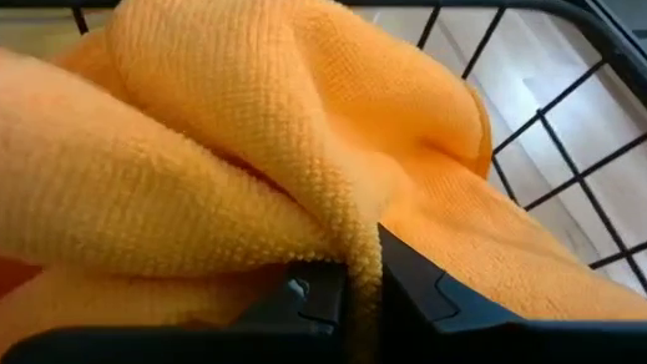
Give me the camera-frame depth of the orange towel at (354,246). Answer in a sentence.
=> The orange towel at (354,246) appears at a camera distance of 8.1 centimeters.
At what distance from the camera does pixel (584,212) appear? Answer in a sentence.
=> In this image, the depth of pixel (584,212) is roughly 25.2 centimeters.
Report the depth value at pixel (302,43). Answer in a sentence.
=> The camera is separated from pixel (302,43) by 9.0 centimeters.
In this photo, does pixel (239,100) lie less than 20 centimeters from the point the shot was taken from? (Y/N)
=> Y
